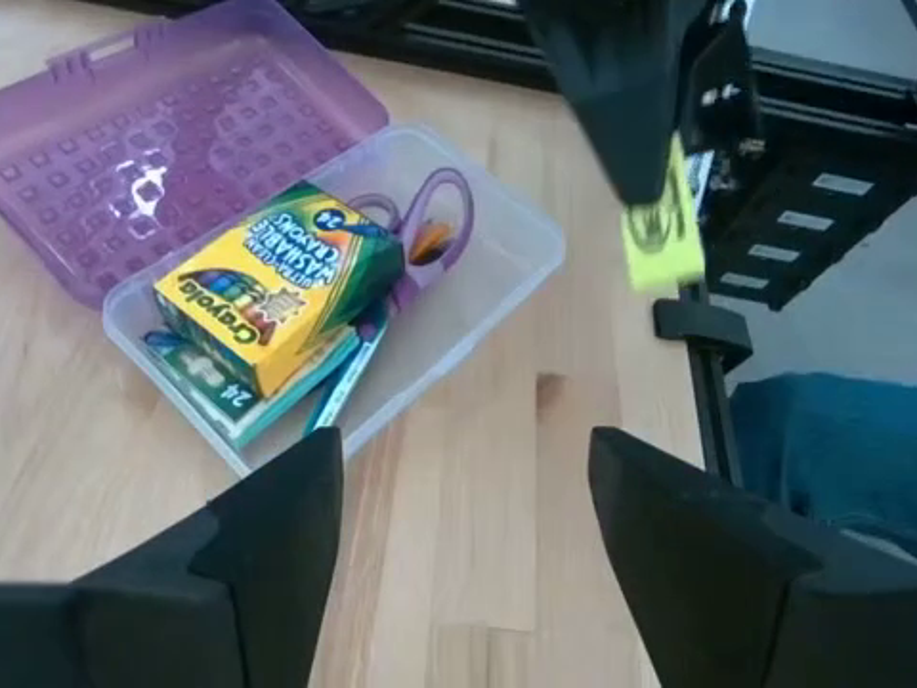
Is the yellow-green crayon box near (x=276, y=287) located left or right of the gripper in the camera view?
left
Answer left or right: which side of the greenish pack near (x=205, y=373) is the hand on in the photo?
right
